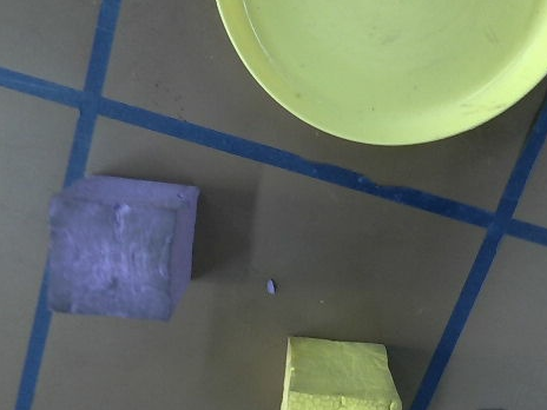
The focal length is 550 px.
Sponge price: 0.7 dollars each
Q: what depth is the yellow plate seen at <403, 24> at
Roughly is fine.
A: 281 mm.
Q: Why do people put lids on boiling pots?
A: A lid keeps the heat in, so the water boils faster.
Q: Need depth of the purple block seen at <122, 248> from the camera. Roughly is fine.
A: 253 mm.
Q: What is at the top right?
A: It is a round, shallow yellow-green dish.
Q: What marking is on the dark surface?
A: A grid of blue lines
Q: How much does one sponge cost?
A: One sponge costs 0.7 dollars.
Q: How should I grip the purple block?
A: Grip it gently by two opposite sides, as its surface looks worn and could crumble.
